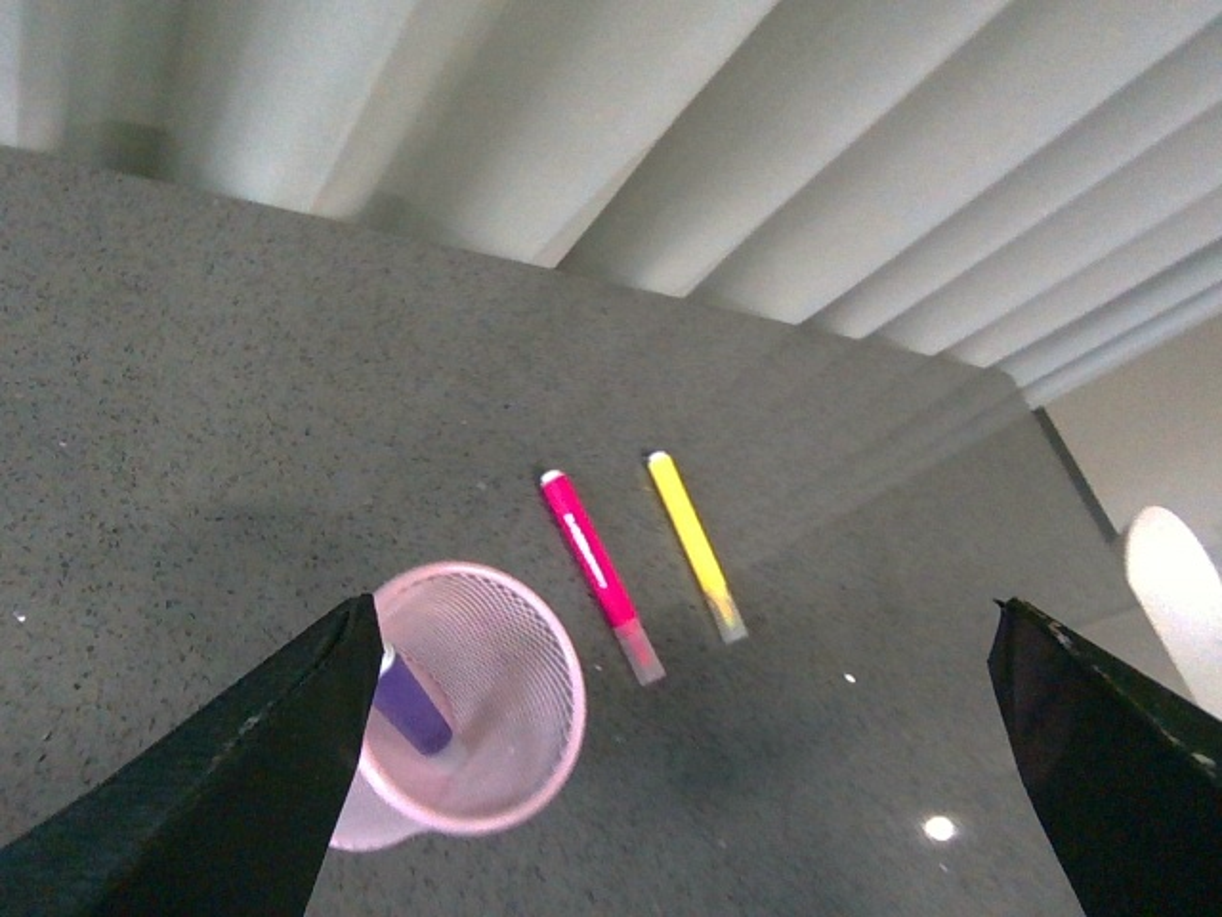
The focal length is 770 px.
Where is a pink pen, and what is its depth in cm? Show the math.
Location: (575, 524)
Edges: (550, 473), (654, 681)
Span in pixels = sqrt((654 - 550)^2 + (681 - 473)^2) = 233 px
Physical span: about 13.3 cm
Distance = focal length * physical span / span in pixels = 770 * 13.3 / 233 = 44.0 cm
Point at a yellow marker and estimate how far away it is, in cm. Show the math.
Location: (663, 472)
Edges: (656, 453), (737, 639)
Span in pixels = sqrt((737 - 656)^2 + (639 - 453)^2) = 203 px
Physical span: about 13.2 cm
Distance = focal length * physical span / span in pixels = 770 * 13.2 / 203 = 50.1 cm
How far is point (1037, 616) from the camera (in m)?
0.094
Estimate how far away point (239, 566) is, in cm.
32.8
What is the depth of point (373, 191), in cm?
46.1
